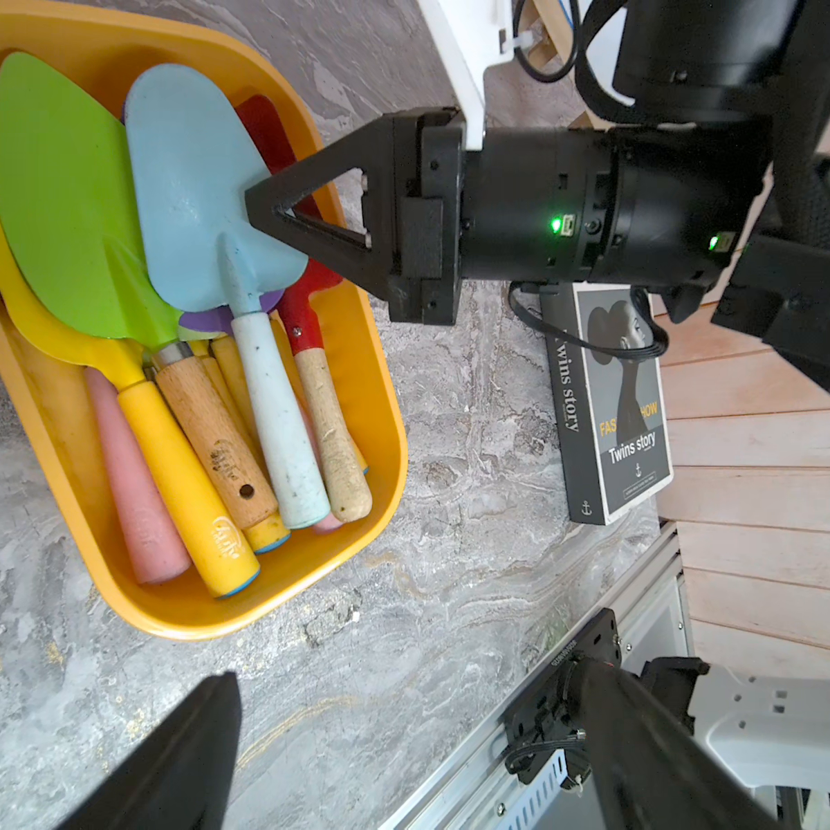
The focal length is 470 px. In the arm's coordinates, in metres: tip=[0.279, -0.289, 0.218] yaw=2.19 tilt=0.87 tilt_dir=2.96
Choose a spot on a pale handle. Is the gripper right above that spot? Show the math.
Pale handle: at (293, 468)
Where the gripper would land: (191, 568)
Gap right in the picture ≈ 0.041 m
Gap up in the picture ≈ 0.042 m
Picture right, in the arm's axes = (cos(yaw), sin(yaw)) = (cos(2.19), sin(2.19)) = (-0.580, 0.814)
Picture up, in the arm's axes = (-sin(yaw), cos(yaw)) = (-0.814, -0.580)
Move = gap right × picture right + gap up × picture up = 0.041 × (-0.580, 0.814) + 0.042 × (-0.814, -0.580) = (-0.058, 0.009) m
New position = tip + move = (0.279, -0.289) + (-0.058, 0.009) = (0.221, -0.280) m
Distance to move = √((-0.058)² + 0.009²) = 0.059 m
Lined up (within 0.02 m)? 0.059 ≥ 0.02, so no
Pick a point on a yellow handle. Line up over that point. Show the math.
Yellow handle: at (214, 540)
Where the gripper would land: (191, 568)
Gap right in the picture ≈ 0.008 m
Gap up in the picture ≈ 0.011 m
Picture right, in the arm's axes = (cos(yaw), sin(yaw)) = (cos(2.19), sin(2.19)) = (-0.580, 0.814)
Picture up, in the arm's axes = (-sin(yaw), cos(yaw)) = (-0.814, -0.580)
Move = gap right × picture right + gap up × picture up = 0.008 × (-0.580, 0.814) + 0.011 × (-0.814, -0.580) = (-0.014, 0.000) m
New position = tip + move = (0.279, -0.289) + (-0.014, 0.000) = (0.265, -0.289) m
Distance to move = √((-0.014)² + 0.000²) = 0.014 m
Already lined up (within 0.02 m)? 0.014 < 0.02, so yes
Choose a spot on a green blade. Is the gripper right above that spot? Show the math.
Green blade: at (62, 180)
Where the gripper would land: (191, 568)
Gap right in the picture ≈ -0.056 m
Gap up in the picture ≈ 0.147 m
Picture right, in the arm's axes = (cos(yaw), sin(yaw)) = (cos(2.19), sin(2.19)) = (-0.580, 0.814)
Picture up, in the arm's axes = (-sin(yaw), cos(yaw)) = (-0.814, -0.580)
Move = gap right × picture right + gap up × picture up = -0.056 × (-0.580, 0.814) + 0.147 × (-0.814, -0.580) = (-0.087, -0.131) m
New position = tip + move = (0.279, -0.289) + (-0.087, -0.131) = (0.192, -0.420) m
Distance to move = √((-0.087)² + (-0.131)²) = 0.157 m
Lined up (within 0.02 m)? 0.157 ≥ 0.02, so no
